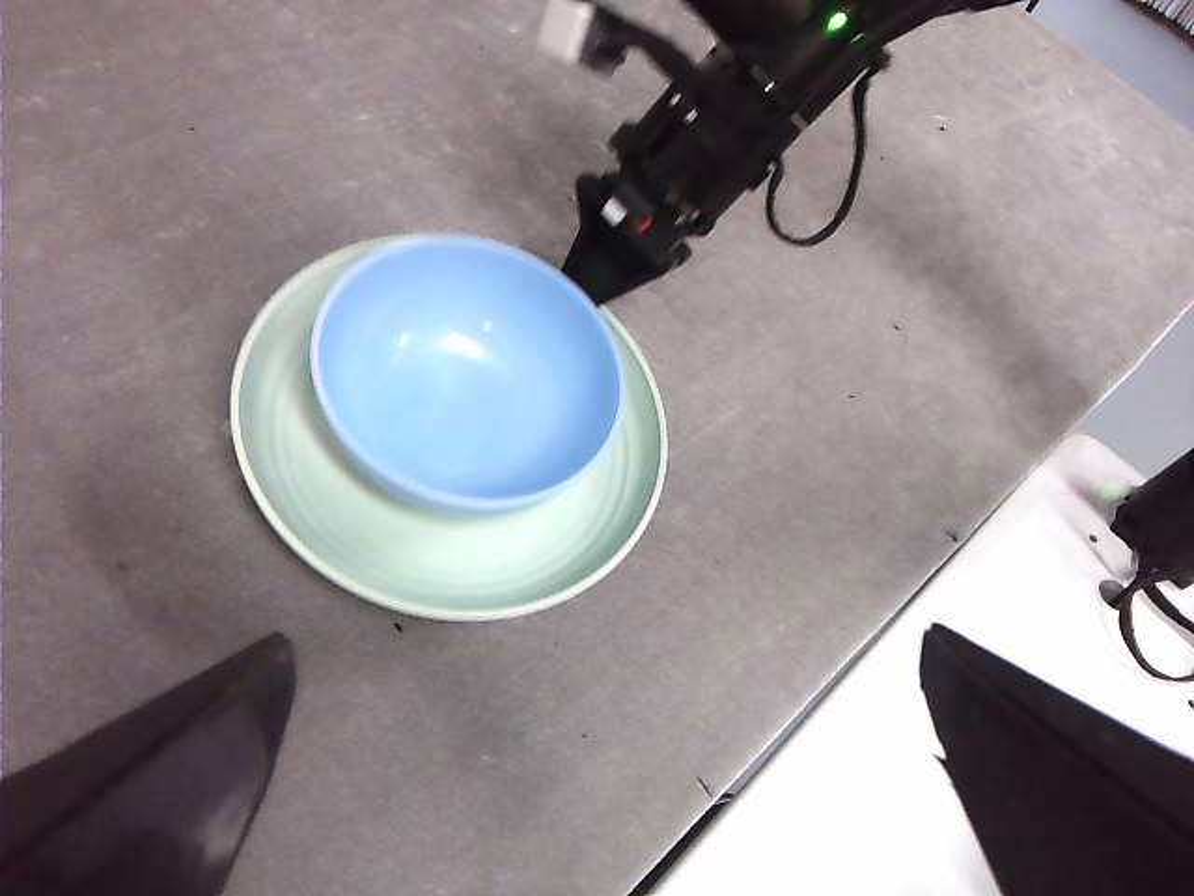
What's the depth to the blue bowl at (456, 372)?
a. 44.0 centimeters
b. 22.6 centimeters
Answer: a
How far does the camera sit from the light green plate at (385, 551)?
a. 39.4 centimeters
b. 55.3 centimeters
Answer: a
